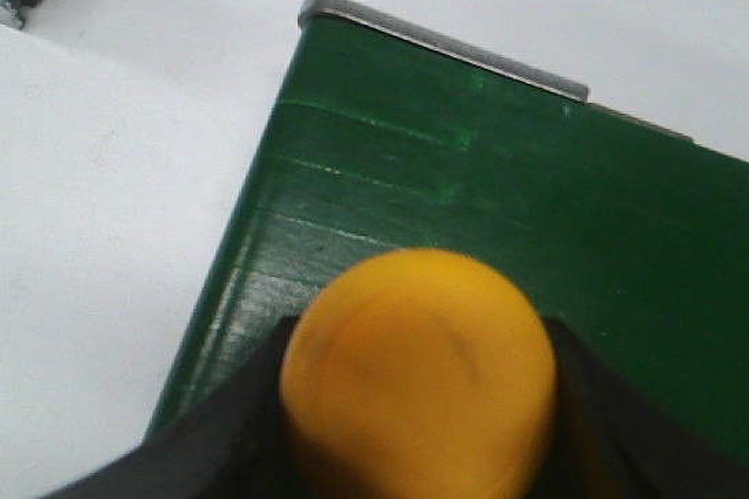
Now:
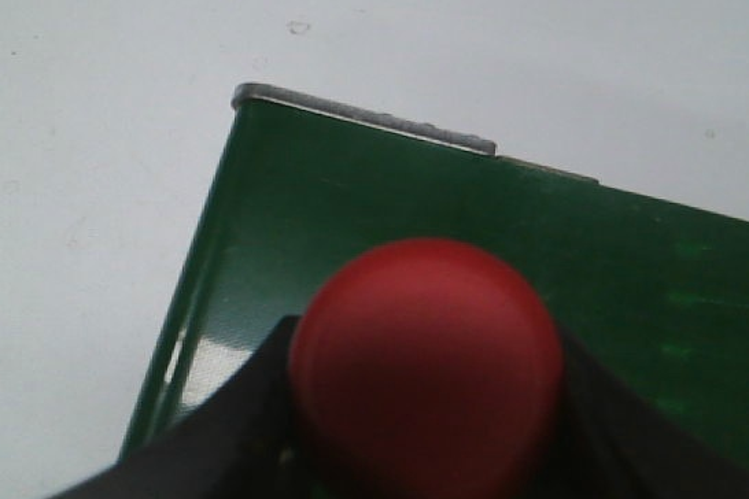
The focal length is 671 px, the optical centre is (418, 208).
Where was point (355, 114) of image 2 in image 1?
[439, 42]
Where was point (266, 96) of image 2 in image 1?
[342, 12]
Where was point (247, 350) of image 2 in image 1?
[310, 292]
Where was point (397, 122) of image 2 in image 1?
[483, 55]
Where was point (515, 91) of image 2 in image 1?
[582, 36]
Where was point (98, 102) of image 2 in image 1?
[132, 5]
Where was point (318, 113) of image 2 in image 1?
[399, 36]
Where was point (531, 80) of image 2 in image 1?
[600, 25]
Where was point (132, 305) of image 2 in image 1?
[162, 231]
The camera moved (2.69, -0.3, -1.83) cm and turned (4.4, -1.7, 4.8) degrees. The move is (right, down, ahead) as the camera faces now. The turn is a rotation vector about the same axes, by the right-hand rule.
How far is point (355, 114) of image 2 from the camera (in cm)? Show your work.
Match in image 1: (439, 42)
Lens distortion: small
Without the rotation = (439, 42) rotated by (-4.4, 1.7, -4.8) degrees = (447, 94)
Shift in x = 447 - 355 = 92 px
Pixels from centre = 447 - 418 = 29 px
Depth = (focal length * move right - pixels from centre * move ahead) / shift = (671 * 2.69 - 29 * (-1.83)) / 92 = (1804.99 - (-53.07)) / 92 = 1858.06 / 92 = 20.2 cm
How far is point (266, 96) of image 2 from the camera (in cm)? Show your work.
Match in image 1: (342, 12)
Lens distortion: small
Without the rotation = (342, 12) rotated by (-4.4, 1.7, -4.8) degrees = (350, 73)
Shift in x = 350 - 266 = 84 px
Pixels from centre = 350 - 418 = -68 px
Depth = (focal length * move right - pixels from centre * move ahead) / shift = (671 * 2.69 - (-68) * (-1.83)) / 84 = (1804.99 - 124.44) / 84 = 1680.55 / 84 = 20.0 cm
